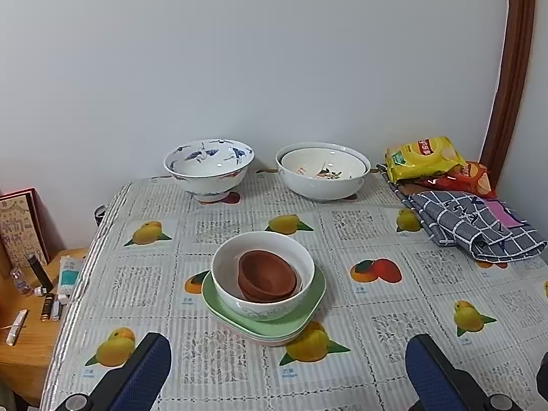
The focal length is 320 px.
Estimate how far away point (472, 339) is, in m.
0.377
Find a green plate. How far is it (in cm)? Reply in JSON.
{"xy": [283, 328], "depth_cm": 35.1}
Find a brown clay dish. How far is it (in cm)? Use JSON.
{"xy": [266, 279], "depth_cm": 38.3}
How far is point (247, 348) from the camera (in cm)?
36.9
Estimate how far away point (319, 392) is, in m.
0.326
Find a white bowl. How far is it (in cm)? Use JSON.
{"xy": [292, 251], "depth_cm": 40.7}
